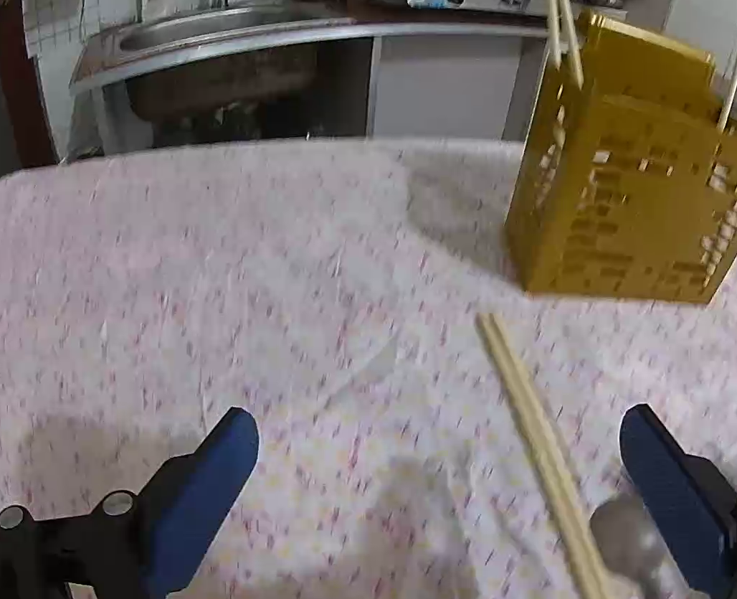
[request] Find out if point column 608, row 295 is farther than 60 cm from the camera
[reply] No
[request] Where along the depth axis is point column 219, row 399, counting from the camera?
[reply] 19.9 cm
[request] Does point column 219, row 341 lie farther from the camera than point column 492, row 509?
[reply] Yes
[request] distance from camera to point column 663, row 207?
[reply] 20.5 cm
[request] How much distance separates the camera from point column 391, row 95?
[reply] 99.3 cm
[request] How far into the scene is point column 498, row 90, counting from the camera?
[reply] 117.5 cm
